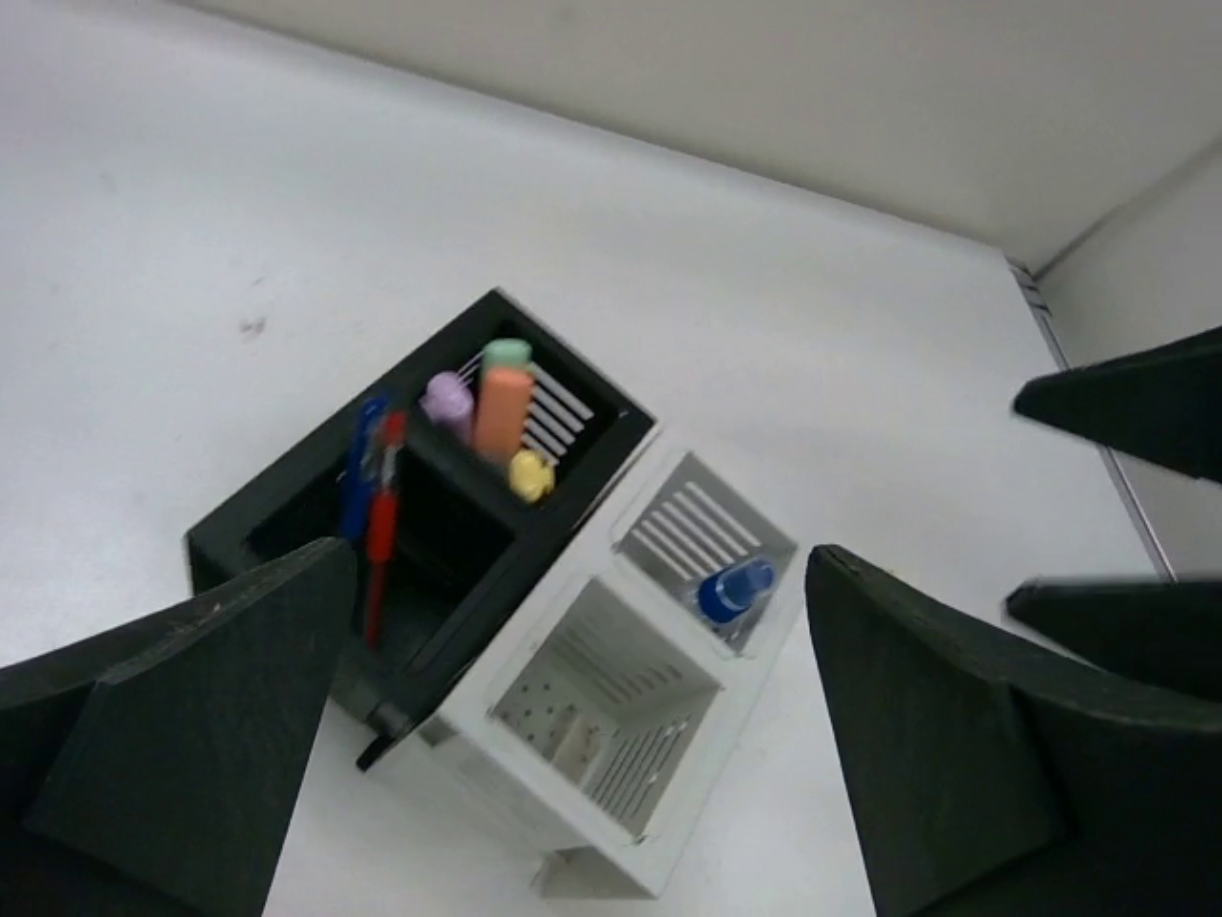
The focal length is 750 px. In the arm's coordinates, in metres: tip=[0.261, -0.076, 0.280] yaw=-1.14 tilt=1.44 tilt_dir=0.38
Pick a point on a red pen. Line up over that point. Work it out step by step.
Red pen: at (384, 511)
Spot straight below the gripper: (420, 712)
Offset right in the image ≈ -0.023 m
Offset up in the image ≈ 0.082 m
Image right, in the arm's axes = (cos(yaw), sin(yaw)) = (cos(-1.14), sin(-1.14)) = (0.418, -0.909)
Image up, in the arm's axes = (-sin(yaw), cos(yaw)) = (0.909, 0.418)
Move = offset right × image right + offset up × image up = -0.023 × (0.418, -0.909) + 0.082 × (0.909, 0.418) = (0.065, 0.055) m
Target = tip + move = (0.261, -0.076) + (0.065, 0.055) = (0.326, -0.021) m
Length of the move = √(0.065² + 0.055²) = 0.085 m
Lined up already (within 0.02 m)? 0.085 ≥ 0.02, so no
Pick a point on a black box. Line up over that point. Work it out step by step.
Black box: at (472, 545)
Spot straight below the gripper: (420, 712)
Offset right in the image ≈ 0.019 m
Offset up in the image ≈ 0.082 m
Image right, in the arm's axes = (cos(yaw), sin(yaw)) = (cos(-1.14), sin(-1.14)) = (0.418, -0.909)
Image up, in the arm's axes = (-sin(yaw), cos(yaw)) = (0.909, 0.418)
Move = offset right × image right + offset up × image up = 0.019 × (0.418, -0.909) + 0.082 × (0.909, 0.418) = (0.082, 0.017) m
Target = tip + move = (0.261, -0.076) + (0.082, 0.017) = (0.343, -0.059) m
Length of the move = √(0.082² + 0.017²) = 0.084 m
Lined up already (within 0.02 m)? 0.084 ≥ 0.02, so no
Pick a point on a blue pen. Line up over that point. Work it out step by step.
Blue pen: at (358, 476)
Spot straight below the gripper: (420, 712)
Offset right in the image ≈ -0.036 m
Offset up in the image ≈ 0.088 m
Image right, in the arm's axes = (cos(yaw), sin(yaw)) = (cos(-1.14), sin(-1.14)) = (0.418, -0.909)
Image up, in the arm's axes = (-sin(yaw), cos(yaw)) = (0.909, 0.418)
Move = offset right × image right + offset up × image up = -0.036 × (0.418, -0.909) + 0.088 × (0.909, 0.418) = (0.065, 0.070) m
Target = tip + move = (0.261, -0.076) + (0.065, 0.070) = (0.326, -0.006) m
Length of the move = √(0.065² + 0.070²) = 0.096 m
Lined up already (within 0.02 m)? 0.096 ≥ 0.02, so no
